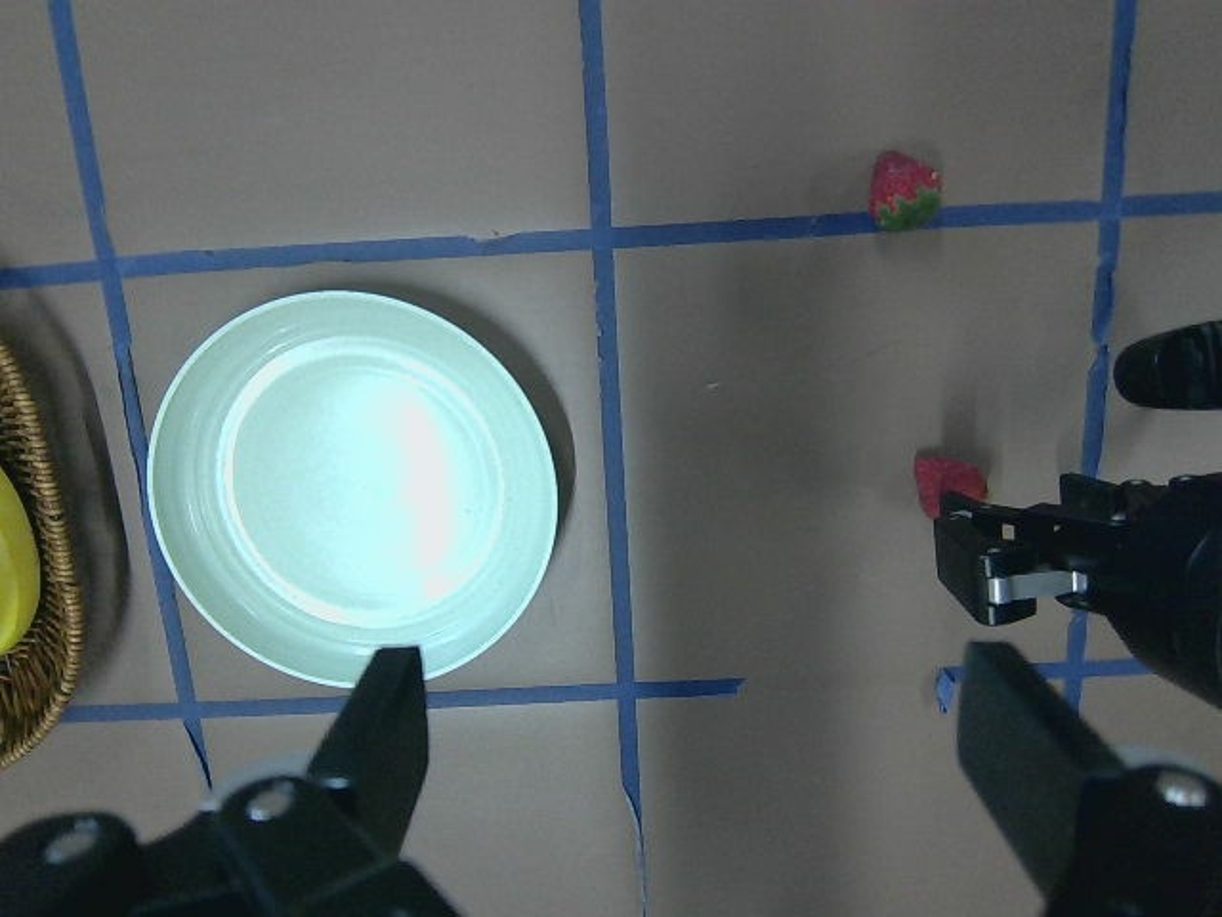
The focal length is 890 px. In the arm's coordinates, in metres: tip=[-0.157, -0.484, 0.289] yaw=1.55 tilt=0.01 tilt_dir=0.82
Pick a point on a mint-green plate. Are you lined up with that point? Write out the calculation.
Mint-green plate: at (354, 472)
Going straight down, the gripper lands at: (658, 409)
Gap right in the image ≈ -0.152 m
Gap up in the image ≈ -0.030 m
Image right, in the arm's axes = (cos(yaw), sin(yaw)) = (cos(1.55), sin(1.55)) = (0.021, 1.000)
Image up, in the arm's axes = (-sin(yaw), cos(yaw)) = (-1.000, 0.021)
Move = gap right * image right + gap up * image up = -0.152 * (0.021, 1.000) + (-0.030) * (-1.000, 0.021) = (0.027, -0.153) m
Goal = tip + move = (-0.157, -0.484) + (0.027, -0.153) = (-0.130, -0.637) m
Distance to move = sqrt(0.027^2 + (-0.153)^2) = 0.155 m
Lined up (within 0.02 m)? 0.155 >= 0.02, so no
